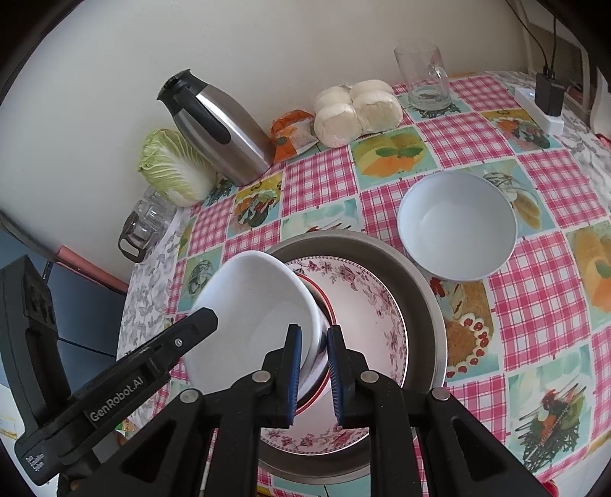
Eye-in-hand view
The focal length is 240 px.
Can you tell how far the spot at [321, 153] is from the camera? I need it in centimetres. A rough figure will do.
around 38 centimeters

At what distance from the camera does the spot at [249, 203] appear? I need it in centimetres. A rough figure will do.
around 41 centimeters

Is the spot at [429, 330] at a shallower depth than the spot at [315, 331]? Return a boolean.
false

The spot at [428, 345] from the spot at [321, 153], distance? I need it in centimetres. A rough figure will do.
around 35 centimeters

What's the camera's distance to the spot at [428, 345]? I need it in centimetres. A rough figure will do.
around 15 centimeters

